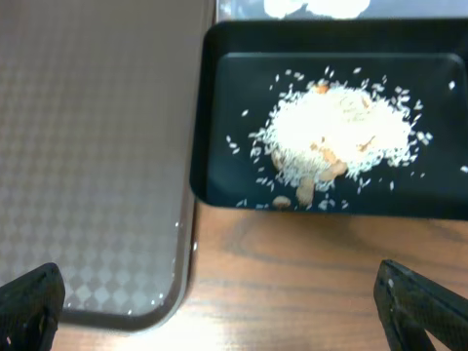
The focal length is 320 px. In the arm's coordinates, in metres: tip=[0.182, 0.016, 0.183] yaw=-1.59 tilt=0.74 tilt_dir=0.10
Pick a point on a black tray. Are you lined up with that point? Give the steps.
Black tray: at (431, 53)
Going straight down, the gripper lands at: (236, 280)
Error right in the image ≈ 0.199 m
Error up in the image ≈ 0.217 m
Image right, in the arm's axes = (cos(yaw), sin(yaw)) = (cos(-1.59), sin(-1.59)) = (-0.019, -1.000)
Image up, in the arm's axes = (-sin(yaw), cos(yaw)) = (1.000, -0.019)
Move = error right × image right + error up × image up = 0.199 × (-0.019, -1.000) + 0.217 × (1.000, -0.019) = (0.213, -0.203) m
New position = tip + move = (0.182, 0.016) + (0.213, -0.203) = (0.395, -0.187) m
Length of the move = √(0.213² + (-0.203)²) = 0.294 m
Lined up (within 0.02 m)? 0.294 ≥ 0.02, so no
